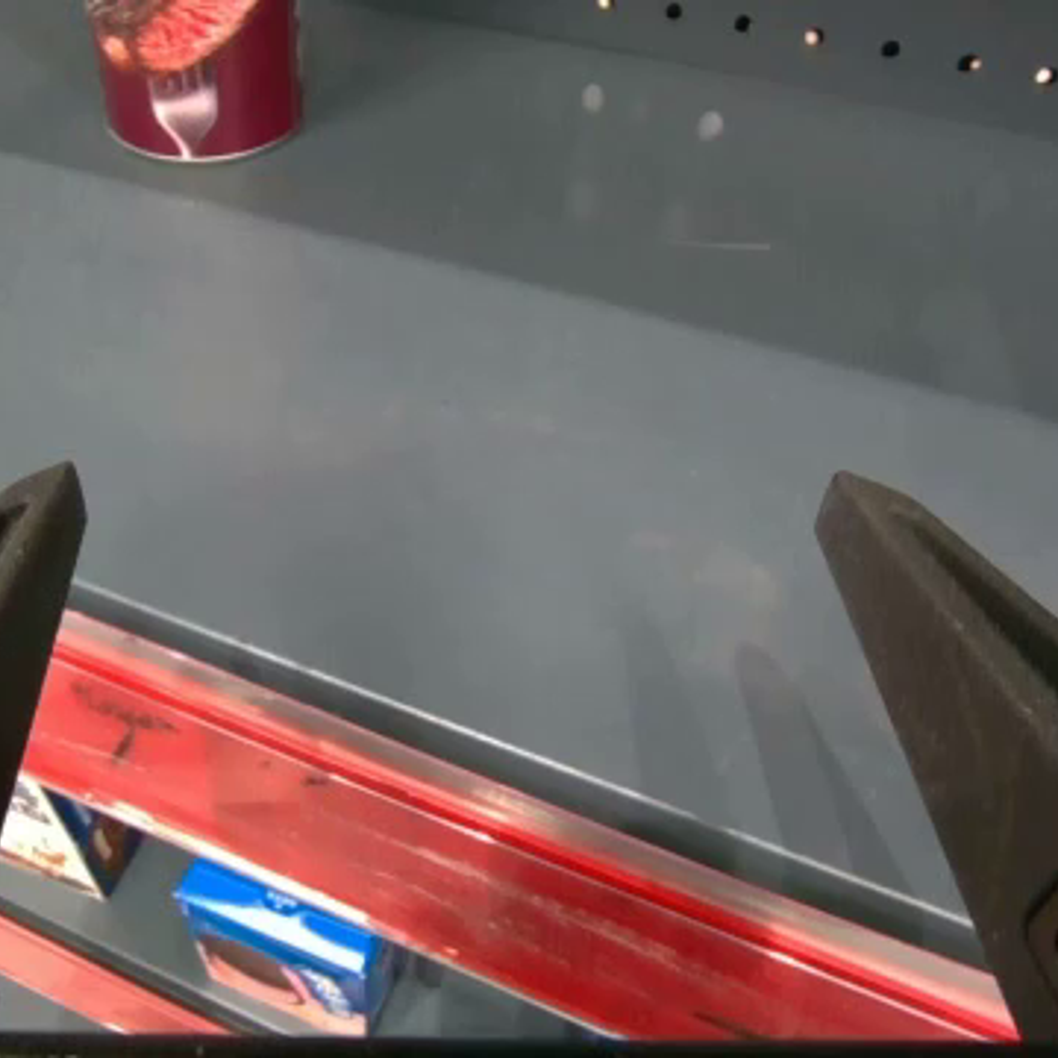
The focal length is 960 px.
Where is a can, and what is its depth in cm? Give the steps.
Location: (201, 77)
Edge pixels: (101, 80), (298, 80)
Size in pixels = 298 − 101 = 197 px
True size ≈ 5.8 cm
Depth = focal length × true size / size in pixels = 960 × 5.8 / 197 = 28.3 cm
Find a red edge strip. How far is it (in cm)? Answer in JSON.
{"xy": [565, 912], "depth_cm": 16.7}
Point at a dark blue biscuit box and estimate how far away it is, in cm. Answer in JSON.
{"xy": [286, 953], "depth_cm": 43.3}
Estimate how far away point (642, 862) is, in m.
0.156
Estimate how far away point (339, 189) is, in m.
0.282
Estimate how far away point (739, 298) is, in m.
0.251
